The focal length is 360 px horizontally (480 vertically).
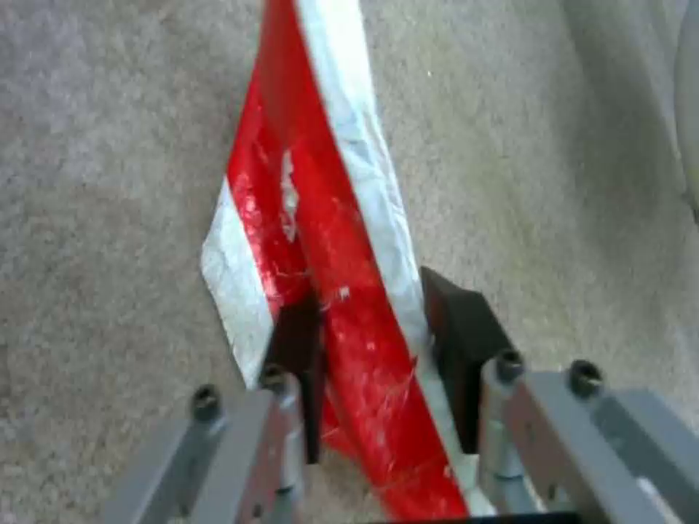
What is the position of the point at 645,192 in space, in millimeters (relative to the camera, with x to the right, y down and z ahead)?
(274, -45, 328)

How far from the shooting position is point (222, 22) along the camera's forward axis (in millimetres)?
143

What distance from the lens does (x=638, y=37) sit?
35.5cm

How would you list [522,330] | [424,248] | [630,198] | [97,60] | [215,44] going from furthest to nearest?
[630,198] > [522,330] > [424,248] > [215,44] > [97,60]

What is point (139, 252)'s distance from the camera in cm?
12.0

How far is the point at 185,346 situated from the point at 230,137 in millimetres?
61

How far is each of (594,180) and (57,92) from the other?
33.4 centimetres

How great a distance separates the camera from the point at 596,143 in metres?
0.29

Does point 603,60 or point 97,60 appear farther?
point 603,60

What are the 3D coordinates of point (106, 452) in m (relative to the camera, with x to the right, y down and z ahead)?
(-0.075, 0.045, 0.110)

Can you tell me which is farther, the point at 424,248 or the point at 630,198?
the point at 630,198

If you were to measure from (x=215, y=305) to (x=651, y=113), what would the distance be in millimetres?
431

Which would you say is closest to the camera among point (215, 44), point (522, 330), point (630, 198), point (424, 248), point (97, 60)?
point (97, 60)

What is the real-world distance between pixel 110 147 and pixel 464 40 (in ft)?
0.64

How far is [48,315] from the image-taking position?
10.6 cm

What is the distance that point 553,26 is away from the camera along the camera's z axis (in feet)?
0.90

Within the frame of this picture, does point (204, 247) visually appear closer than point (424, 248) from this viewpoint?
Yes

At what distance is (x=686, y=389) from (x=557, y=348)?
0.655 feet

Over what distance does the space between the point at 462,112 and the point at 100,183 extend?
181 millimetres

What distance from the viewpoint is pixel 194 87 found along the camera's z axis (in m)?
0.14

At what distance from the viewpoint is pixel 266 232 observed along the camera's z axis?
0.13m

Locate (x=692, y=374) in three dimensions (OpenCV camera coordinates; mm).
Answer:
(321, 82, 333)

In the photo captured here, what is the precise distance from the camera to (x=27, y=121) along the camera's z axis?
109 mm
